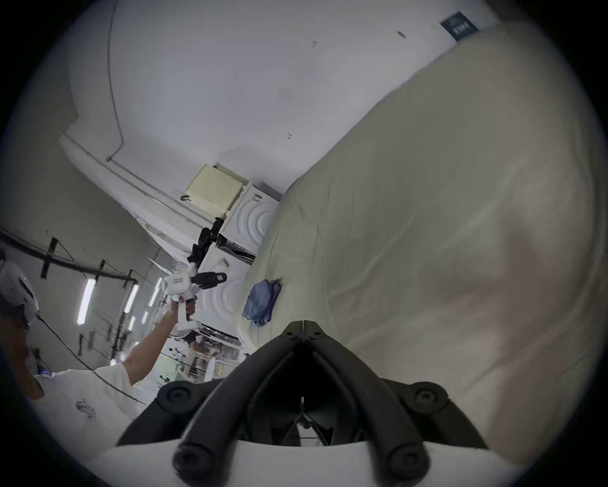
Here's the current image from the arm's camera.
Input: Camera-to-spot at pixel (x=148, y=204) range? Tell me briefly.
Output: Depth: 1.74 meters.
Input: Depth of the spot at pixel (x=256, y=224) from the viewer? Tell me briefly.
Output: Roughly 1.48 meters from the viewpoint.
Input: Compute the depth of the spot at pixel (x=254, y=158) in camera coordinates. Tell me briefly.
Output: The spot at pixel (x=254, y=158) sits about 1.41 meters away.
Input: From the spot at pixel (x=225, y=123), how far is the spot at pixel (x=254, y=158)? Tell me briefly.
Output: It comes to 0.40 meters.
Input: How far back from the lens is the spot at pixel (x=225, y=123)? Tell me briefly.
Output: 1.12 meters.
